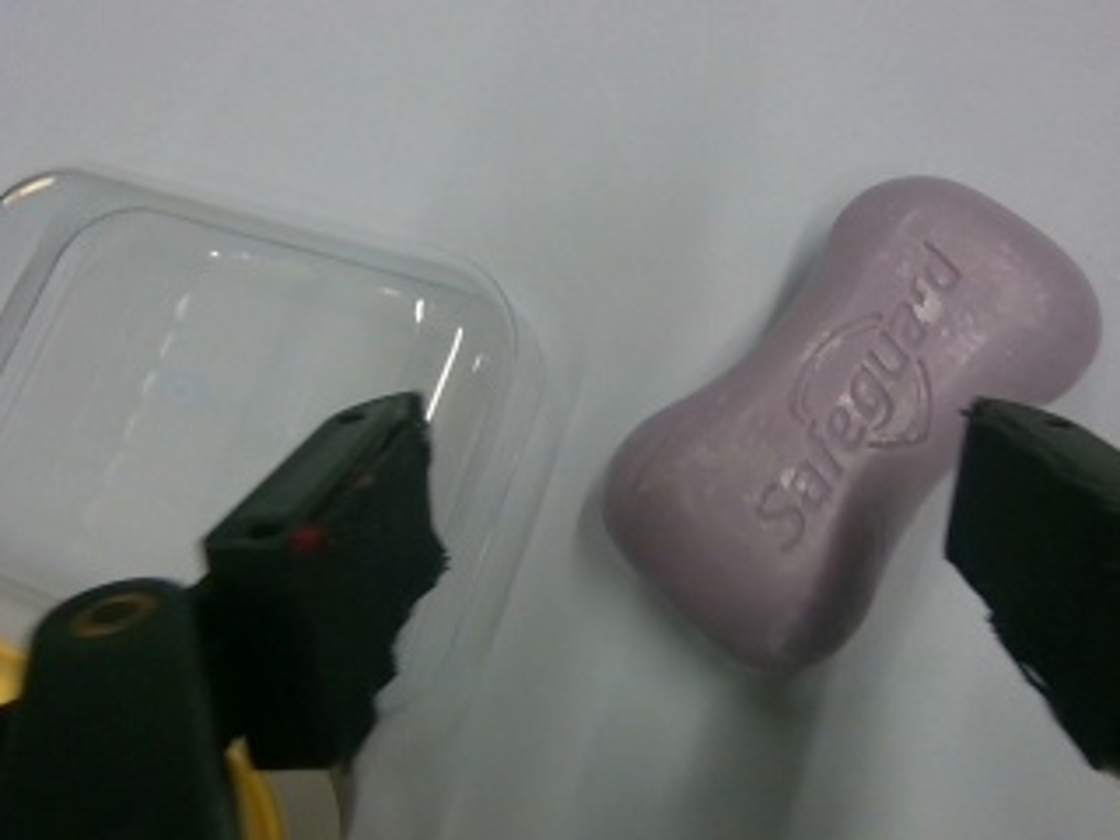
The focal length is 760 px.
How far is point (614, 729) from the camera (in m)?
0.146
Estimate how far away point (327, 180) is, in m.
0.183
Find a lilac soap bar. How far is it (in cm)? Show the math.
Pixel: (768, 481)
Edges: (674, 604), (1031, 229)
Size in pixels = √((1031 − 674)² + (604 − 229)²) = 518 px
Actual size ≈ 8.7 cm
Distance from the camera = focal length × actual size ÷ size in pixels = 760 × 8.7 ÷ 518 = 12.8 cm
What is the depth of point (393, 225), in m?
0.178
